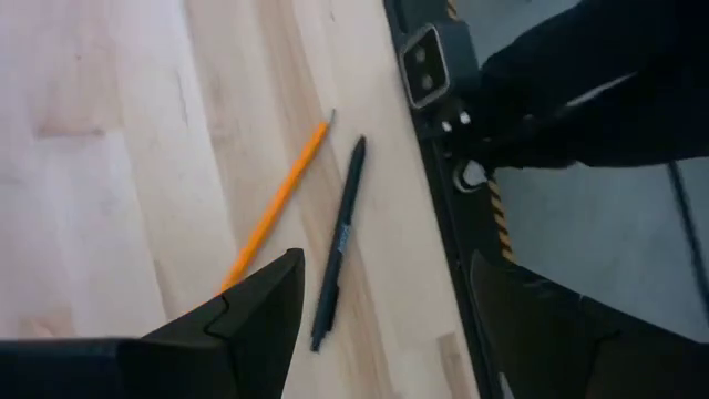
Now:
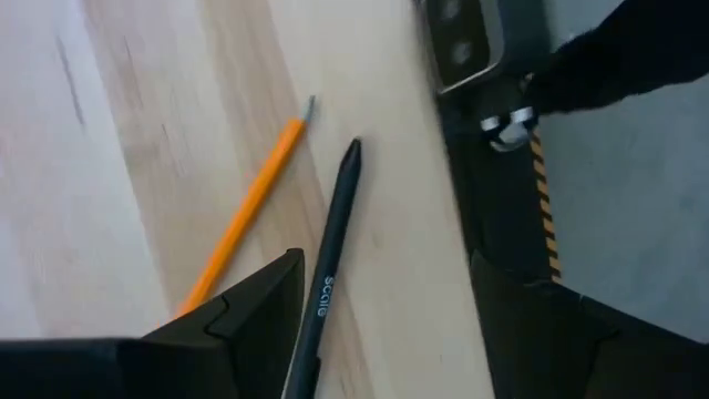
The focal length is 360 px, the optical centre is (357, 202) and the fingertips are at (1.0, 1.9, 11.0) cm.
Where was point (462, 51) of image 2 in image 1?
[429, 81]
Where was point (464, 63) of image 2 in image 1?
[430, 89]
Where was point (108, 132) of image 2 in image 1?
[202, 127]
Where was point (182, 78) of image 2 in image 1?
[250, 94]
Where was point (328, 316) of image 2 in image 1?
[345, 256]
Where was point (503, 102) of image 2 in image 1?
[453, 112]
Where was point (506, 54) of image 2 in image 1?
[452, 82]
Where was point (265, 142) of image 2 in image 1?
[303, 138]
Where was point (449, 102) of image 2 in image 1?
[421, 117]
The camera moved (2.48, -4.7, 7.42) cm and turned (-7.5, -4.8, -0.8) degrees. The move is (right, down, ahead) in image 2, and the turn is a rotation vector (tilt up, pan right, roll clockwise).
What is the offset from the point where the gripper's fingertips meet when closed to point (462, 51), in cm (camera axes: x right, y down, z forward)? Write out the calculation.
In image 1: (429, 81)
Lens distortion: small
Without the rotation = (429, 81) rotated by (7.5, 4.8, 0.8) degrees = (468, 24)
Shift in y = 24 − 51 = -27 px
Pixels from centre = 24 − 202 = -178 px
Depth = (focal length × move down − pixels from centre × move ahead) ÷ shift = (360 × (-4.7) − (-178) × 7.42) ÷ (-27) = (-1692 − (-1320.76)) ÷ (-27) = -371.24 ÷ (-27) = 13.7 cm
Right of the camera = (x − centre x) × depth ÷ focal length = (462 − 357) × 13.7 ÷ 360 = 4.0 cm
Down from the camera = (y − centre y) × depth ÷ focal length = (51 − 202) × 13.7 ÷ 360 = -5.7 cm
From the fingertips = (right, down, depth) − fingertips = (4.0, -5.7, 13.7) − (1.0, 1.9, 11.0) = (3.0, -7.6, 2.7) cm
If I closed now, would that point be between the fingertips? no
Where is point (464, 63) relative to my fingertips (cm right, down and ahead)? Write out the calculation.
In image 1: (430, 89)
Lens distortion: small
Without the rotation = (430, 89) rotated by (7.5, 4.8, 0.8) degrees = (469, 33)
Shift in y = 33 − 63 = -30 px
Pixels from centre = 33 − 202 = -169 px
Depth = (focal length × move down − pixels from centre × move ahead) ÷ shift = (360 × (-4.7) − (-169) × 7.42) ÷ (-30) = (-1692 − (-1253.98)) ÷ (-30) = -438.02 ÷ (-30) = 14.6 cm
Right of the camera = (x − centre x) × depth ÷ focal length = (464 − 357) × 14.6 ÷ 360 = 4.3 cm
Down from the camera = (y − centre y) × depth ÷ focal length = (63 − 202) × 14.6 ÷ 360 = -5.6 cm
From the fingertips = (right, down, depth) − fingertips = (4.3, -5.6, 14.6) − (1.0, 1.9, 11.0) = (3.3, -7.5, 3.6) cm
If I closed now, would that point be between the fingertips? no
